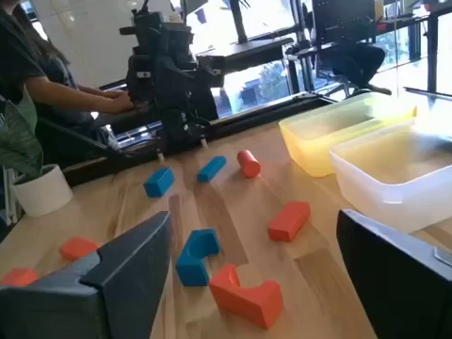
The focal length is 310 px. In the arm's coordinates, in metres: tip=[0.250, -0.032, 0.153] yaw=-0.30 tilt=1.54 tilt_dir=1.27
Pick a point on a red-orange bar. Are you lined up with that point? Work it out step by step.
Red-orange bar: pixel (289, 221)
Going straight down, the gripper lands: below the image
Offset right in the image: about 0.027 m
Offset up in the image: about 0.221 m
Image right, in the arm's axes = (cos(yaw), sin(yaw)) = (cos(-0.30), sin(-0.30)) = (0.955, -0.296)
Image up, in the arm's axes = (-sin(yaw), cos(yaw)) = (0.296, 0.955)
Move = offset right * image right + offset up * image up = 0.027 * (0.955, -0.296) + 0.221 * (0.296, 0.955) = (0.091, 0.203) m
Goal = tip + move = (0.250, -0.032) + (0.091, 0.203) = (0.341, 0.171) m
Distance to move = sqrt(0.091^2 + 0.203^2) = 0.222 m
Lined up (within 0.02 m)? 0.222 >= 0.02, so no
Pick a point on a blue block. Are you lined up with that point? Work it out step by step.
Blue block: pixel (201, 248)
Going straight down, the gripper lands: below the image
Offset right in the image: about -0.082 m
Offset up in the image: about 0.207 m
Image right, in the arm's axes = (cos(yaw), sin(yaw)) = (cos(-0.30), sin(-0.30)) = (0.955, -0.296)
Image up, in the arm's axes = (-sin(yaw), cos(yaw)) = (0.296, 0.955)
Move = offset right * image right + offset up * image up = -0.082 * (0.955, -0.296) + 0.207 * (0.296, 0.955) = (-0.017, 0.222) m
Goal = tip + move = (0.250, -0.032) + (-0.017, 0.222) = (0.233, 0.190) m
Distance to move = sqrt((-0.017)^2 + 0.222^2) = 0.223 m
Lined up (within 0.02 m)? 0.223 >= 0.02, so no
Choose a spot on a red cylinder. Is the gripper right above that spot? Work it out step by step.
Red cylinder: pixel (249, 164)
Going straight down, the gripper lands: below the image
Offset right in the image: about -0.008 m
Offset up in the image: about 0.391 m
Image right, in the arm's axes = (cos(yaw), sin(yaw)) = (cos(-0.30), sin(-0.30)) = (0.955, -0.296)
Image up, in the arm's axes = (-sin(yaw), cos(yaw)) = (0.296, 0.955)
Move = offset right * image right + offset up * image up = -0.008 * (0.955, -0.296) + 0.391 * (0.296, 0.955) = (0.108, 0.376) m
Goal = tip + move = (0.250, -0.032) + (0.108, 0.376) = (0.358, 0.344) m
Distance to move = sqrt(0.108^2 + 0.376^2) = 0.391 m
Lined up (within 0.02 m)? 0.391 >= 0.02, so no
